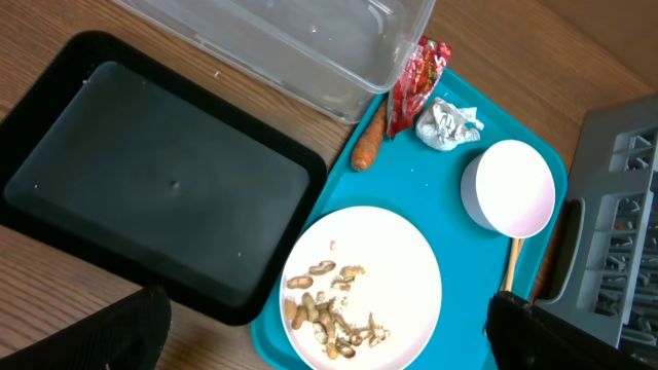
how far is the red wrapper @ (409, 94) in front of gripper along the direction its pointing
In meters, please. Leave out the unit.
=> 0.340
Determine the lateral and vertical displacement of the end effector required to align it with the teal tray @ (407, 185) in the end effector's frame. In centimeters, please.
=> 9.6 to the right; 11.0 down
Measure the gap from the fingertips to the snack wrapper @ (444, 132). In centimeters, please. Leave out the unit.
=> 33.6
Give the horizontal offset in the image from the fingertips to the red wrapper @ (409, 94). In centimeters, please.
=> 9.6 to the right
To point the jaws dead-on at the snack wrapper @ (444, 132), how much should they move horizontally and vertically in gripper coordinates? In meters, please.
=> 0.133 to the right; 0.042 down
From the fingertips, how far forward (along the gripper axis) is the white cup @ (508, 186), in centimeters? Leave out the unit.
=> 32.3
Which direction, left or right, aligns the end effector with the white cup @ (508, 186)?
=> right
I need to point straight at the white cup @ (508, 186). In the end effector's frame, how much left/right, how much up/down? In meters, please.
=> 0.235 to the right; 0.122 down
